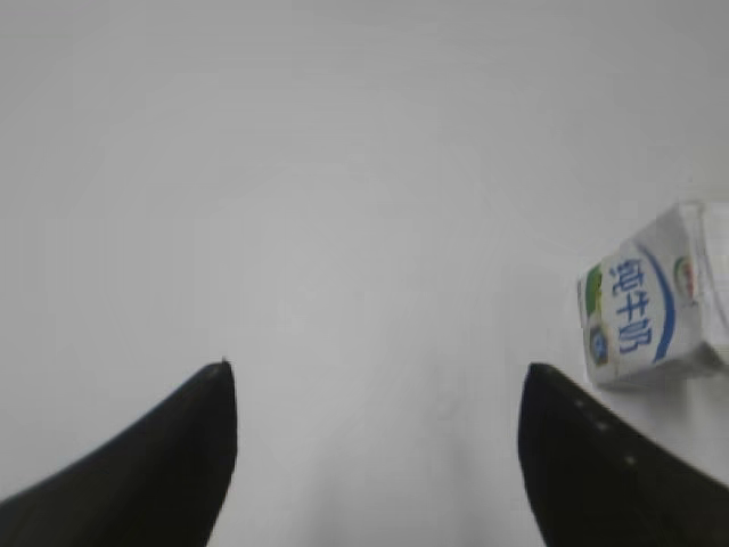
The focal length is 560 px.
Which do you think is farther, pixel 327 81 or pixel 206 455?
pixel 327 81

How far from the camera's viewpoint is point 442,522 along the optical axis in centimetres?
28.5

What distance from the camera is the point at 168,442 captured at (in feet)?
0.28

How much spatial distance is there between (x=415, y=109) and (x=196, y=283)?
0.18m

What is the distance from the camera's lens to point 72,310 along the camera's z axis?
320mm

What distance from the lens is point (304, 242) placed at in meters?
0.34

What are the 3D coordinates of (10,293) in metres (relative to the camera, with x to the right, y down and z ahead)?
(-0.204, 0.020, 0.322)

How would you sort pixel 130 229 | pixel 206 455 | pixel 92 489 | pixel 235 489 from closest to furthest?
pixel 92 489 < pixel 206 455 < pixel 235 489 < pixel 130 229

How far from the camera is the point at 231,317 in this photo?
0.32m

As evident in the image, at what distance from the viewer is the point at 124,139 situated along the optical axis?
0.36 metres

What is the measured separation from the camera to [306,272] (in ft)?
1.10

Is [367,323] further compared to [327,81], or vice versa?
[327,81]

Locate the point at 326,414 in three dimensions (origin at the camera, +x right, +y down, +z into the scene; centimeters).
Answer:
(-2.2, 8.5, 30.4)

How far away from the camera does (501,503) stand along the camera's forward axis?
0.950 feet

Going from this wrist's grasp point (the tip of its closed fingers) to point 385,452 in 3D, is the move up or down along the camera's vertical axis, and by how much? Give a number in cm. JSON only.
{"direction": "down", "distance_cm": 7.1}

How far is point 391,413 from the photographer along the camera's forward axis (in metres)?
0.30

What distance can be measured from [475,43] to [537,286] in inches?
7.36

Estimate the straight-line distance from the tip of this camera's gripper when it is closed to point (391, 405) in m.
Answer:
0.19

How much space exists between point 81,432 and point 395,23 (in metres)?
0.33

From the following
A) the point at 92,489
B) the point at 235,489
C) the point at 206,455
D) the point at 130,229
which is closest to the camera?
the point at 92,489

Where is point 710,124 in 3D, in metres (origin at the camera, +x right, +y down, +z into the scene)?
(0.234, -0.091, 0.386)

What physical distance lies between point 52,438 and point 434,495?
200 millimetres

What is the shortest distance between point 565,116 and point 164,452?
0.36 metres

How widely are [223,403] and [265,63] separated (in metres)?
0.33

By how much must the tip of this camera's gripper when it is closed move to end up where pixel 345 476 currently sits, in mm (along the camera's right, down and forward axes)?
(-14, 81, 171)

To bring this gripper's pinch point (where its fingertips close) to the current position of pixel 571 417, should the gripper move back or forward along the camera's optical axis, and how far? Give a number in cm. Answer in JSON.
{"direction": "back", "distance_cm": 2.6}

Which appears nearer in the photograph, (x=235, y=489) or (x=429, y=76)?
(x=235, y=489)
